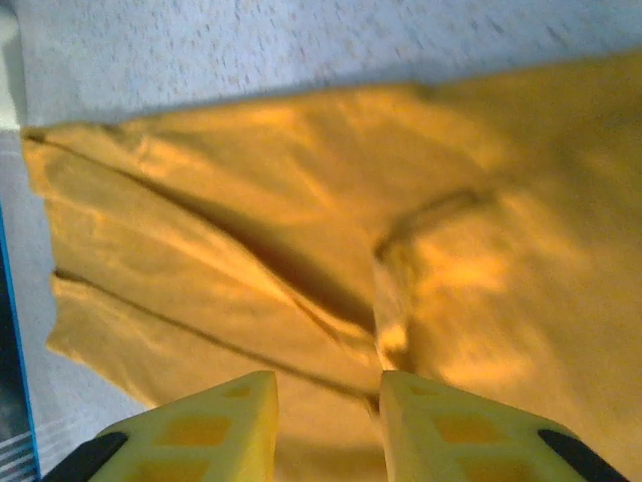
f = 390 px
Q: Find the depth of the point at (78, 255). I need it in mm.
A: 371 millimetres
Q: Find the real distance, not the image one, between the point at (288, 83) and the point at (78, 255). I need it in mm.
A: 295 millimetres
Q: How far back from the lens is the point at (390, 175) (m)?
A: 0.157 metres
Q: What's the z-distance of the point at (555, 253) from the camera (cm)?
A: 12.9 centimetres
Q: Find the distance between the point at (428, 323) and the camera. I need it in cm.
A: 15.6 centimetres
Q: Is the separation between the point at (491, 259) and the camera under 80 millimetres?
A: no
